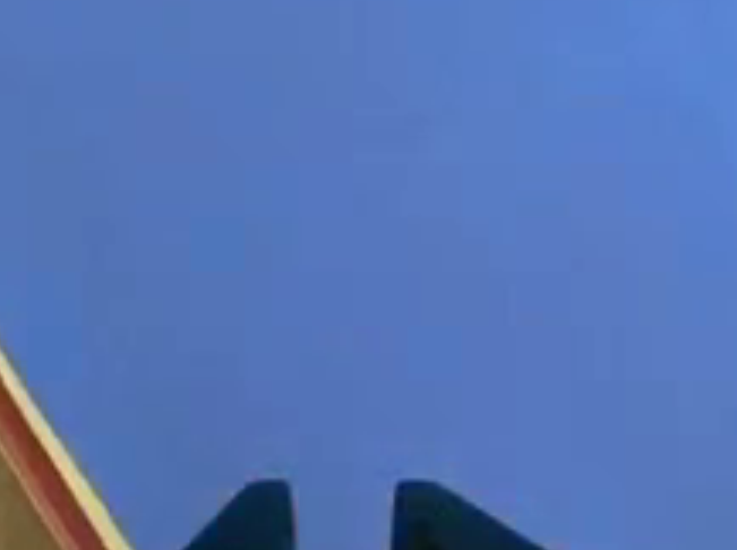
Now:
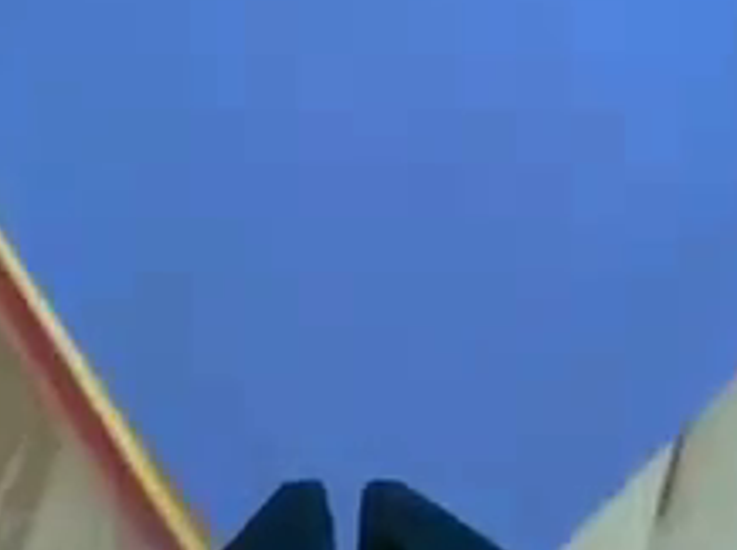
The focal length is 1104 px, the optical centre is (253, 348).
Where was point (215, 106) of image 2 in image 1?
[310, 227]
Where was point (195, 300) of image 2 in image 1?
[280, 464]
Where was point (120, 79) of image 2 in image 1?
[197, 198]
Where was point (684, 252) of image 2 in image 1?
out of view
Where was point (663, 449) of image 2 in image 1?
out of view
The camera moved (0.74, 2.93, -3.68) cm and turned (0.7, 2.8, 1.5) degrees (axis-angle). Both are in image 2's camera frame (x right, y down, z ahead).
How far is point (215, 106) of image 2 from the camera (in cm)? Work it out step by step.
Match in image 1: (310, 227)
Lens distortion: small
Corrected for the turn = (310, 227) rotated by (-0.7, -2.8, -1.5) degrees = (253, 240)
Parallax in y = 240 - 106 = 134 px
Pixels from centre = 240 - 348 = -108 px
Depth = (focal length * move down - pixels from centre * move ahead) / parallax = (1104 * 2.93 - (-108) * (-3.68)) / 134 = (3234.72 - 397.44) / 134 = 2837.28 / 134 = 21.2 cm
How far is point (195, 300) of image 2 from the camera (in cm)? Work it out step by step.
Match in image 1: (280, 464)
Lens distortion: small
Corrected for the turn = (280, 464) rotated by (-0.7, -2.8, -1.5) degrees = (229, 478)
Parallax in y = 478 - 300 = 178 px
Pixels from centre = 478 - 348 = 130 px
Depth = (focal length * move down - pixels from centre * move ahead) / parallax = (1104 * 2.93 - 130 * (-3.68)) / 178 = (3234.72 - (-478.4)) / 178 = 3713.12 / 178 = 20.9 cm
